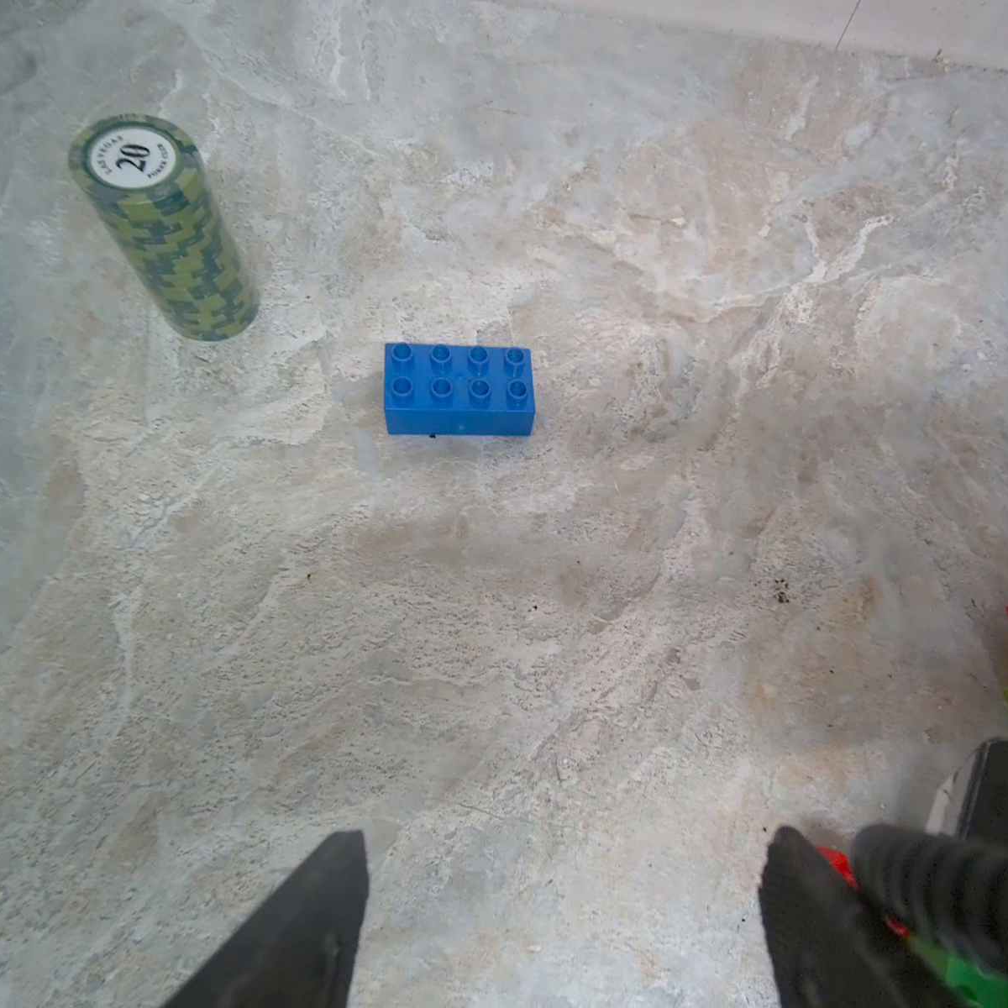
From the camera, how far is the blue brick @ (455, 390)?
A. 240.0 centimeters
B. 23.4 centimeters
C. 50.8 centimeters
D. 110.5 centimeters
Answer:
B.
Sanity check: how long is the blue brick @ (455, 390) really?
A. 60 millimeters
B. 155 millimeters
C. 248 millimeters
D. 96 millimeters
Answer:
A.
